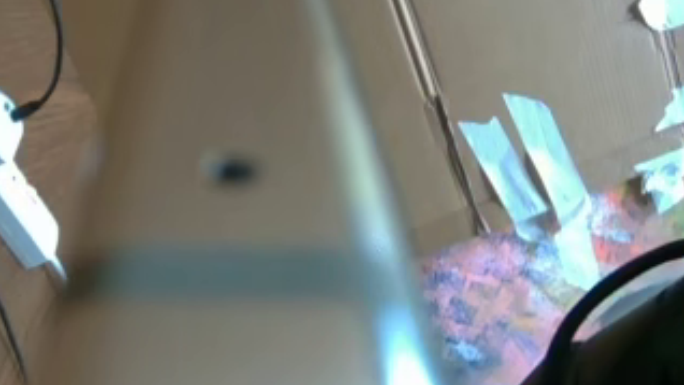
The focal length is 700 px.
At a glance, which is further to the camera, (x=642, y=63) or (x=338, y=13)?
(x=642, y=63)

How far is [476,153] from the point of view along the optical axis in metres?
1.060

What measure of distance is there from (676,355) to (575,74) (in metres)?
0.915

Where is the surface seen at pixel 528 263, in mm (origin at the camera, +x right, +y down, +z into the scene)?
(281, 112, 1127)

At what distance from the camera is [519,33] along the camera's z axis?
101.3cm

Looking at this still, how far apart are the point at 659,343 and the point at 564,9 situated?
0.897 metres

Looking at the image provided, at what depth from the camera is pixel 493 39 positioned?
1012 mm

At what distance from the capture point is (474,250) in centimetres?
110.7

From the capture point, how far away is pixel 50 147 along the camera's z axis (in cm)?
72.6

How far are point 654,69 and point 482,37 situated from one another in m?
0.247

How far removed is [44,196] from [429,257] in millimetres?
619

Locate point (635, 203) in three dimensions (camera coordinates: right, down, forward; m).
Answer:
(0.430, 0.019, 1.114)

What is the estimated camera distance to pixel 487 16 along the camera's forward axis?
3.282 ft

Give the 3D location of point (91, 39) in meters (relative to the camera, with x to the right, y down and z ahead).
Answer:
(-0.347, -0.211, 0.939)

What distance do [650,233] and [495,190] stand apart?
25.4 cm

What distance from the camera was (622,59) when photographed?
3.418 ft

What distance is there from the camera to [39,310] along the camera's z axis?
56.4cm

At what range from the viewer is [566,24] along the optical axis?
101.7 cm

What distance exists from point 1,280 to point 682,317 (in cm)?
49.0
